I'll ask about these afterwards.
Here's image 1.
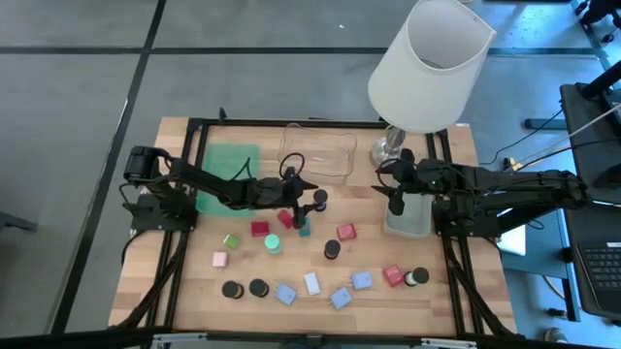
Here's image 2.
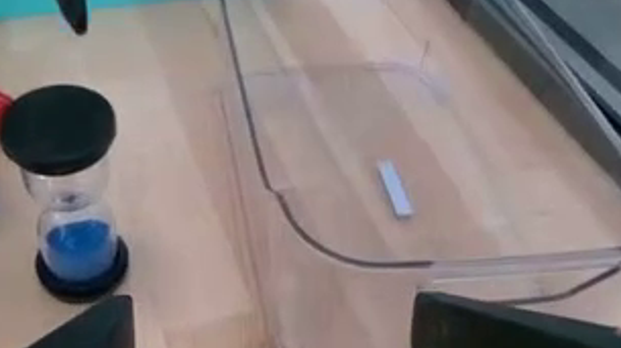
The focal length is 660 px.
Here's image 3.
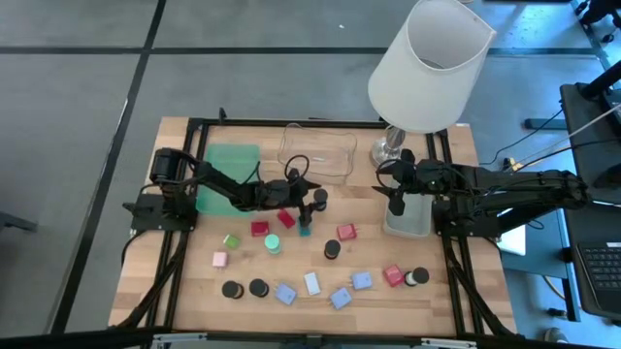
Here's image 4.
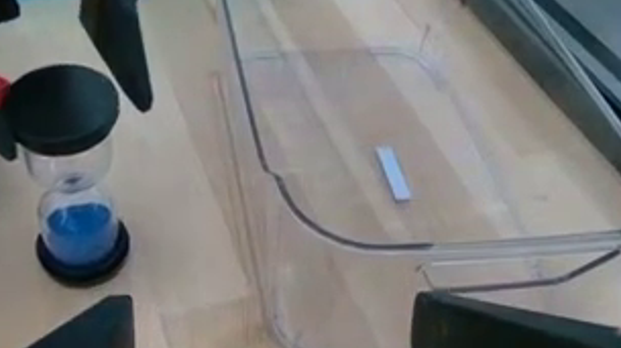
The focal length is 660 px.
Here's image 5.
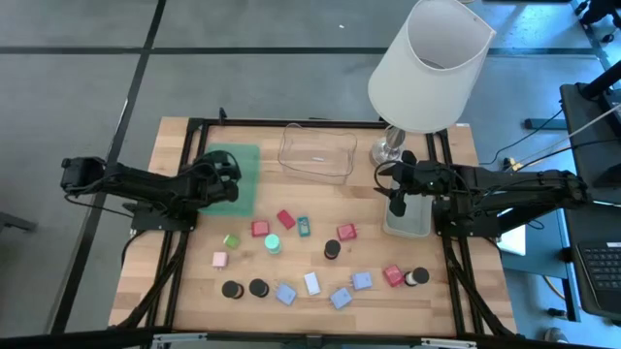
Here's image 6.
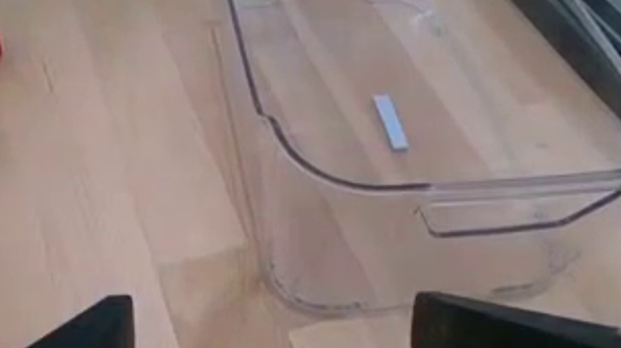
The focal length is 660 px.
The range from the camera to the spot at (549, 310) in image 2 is 35.6 centimetres.
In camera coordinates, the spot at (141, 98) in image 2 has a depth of 41.6 centimetres.
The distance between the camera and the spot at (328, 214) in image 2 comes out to 37.4 centimetres.
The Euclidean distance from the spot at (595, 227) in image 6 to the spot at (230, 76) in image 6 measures 21.3 centimetres.
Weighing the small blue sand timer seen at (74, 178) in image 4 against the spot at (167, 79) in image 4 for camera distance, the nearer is the small blue sand timer seen at (74, 178) in image 4.
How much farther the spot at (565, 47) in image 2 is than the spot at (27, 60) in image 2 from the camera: 166.8 centimetres.
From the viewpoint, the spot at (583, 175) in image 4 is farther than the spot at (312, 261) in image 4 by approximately 7.7 centimetres.
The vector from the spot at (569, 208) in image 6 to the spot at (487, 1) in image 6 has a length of 25.7 centimetres.
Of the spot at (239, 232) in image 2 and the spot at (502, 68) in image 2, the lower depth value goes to the spot at (239, 232) in image 2.
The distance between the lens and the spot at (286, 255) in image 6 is 31.9 centimetres.
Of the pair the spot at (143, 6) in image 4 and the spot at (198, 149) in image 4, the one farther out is the spot at (143, 6) in image 4.
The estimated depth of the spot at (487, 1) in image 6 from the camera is 47.8 centimetres.
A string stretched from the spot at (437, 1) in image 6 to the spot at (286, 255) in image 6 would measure 23.7 centimetres.
